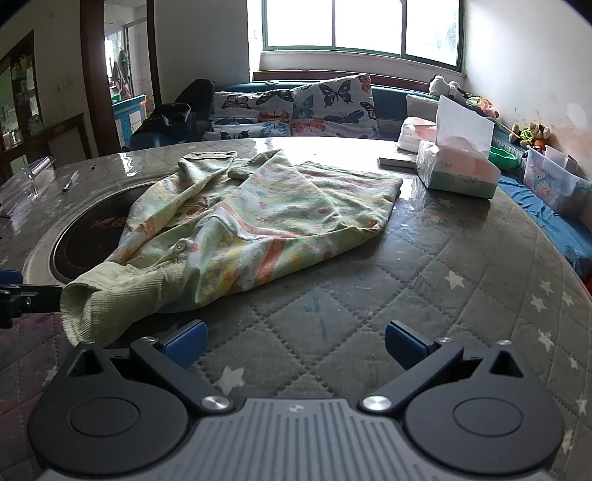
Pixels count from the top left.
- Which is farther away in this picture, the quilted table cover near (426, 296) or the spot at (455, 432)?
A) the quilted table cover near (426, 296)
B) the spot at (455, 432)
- A) the quilted table cover near (426, 296)
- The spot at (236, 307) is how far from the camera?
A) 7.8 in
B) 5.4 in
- A) 7.8 in
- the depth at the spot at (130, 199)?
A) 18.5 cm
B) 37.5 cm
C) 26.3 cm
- B) 37.5 cm
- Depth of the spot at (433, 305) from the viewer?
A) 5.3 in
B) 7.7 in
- B) 7.7 in
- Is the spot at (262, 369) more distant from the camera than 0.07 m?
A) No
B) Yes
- B) Yes
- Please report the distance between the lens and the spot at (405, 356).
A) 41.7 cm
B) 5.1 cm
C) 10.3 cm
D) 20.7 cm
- C) 10.3 cm
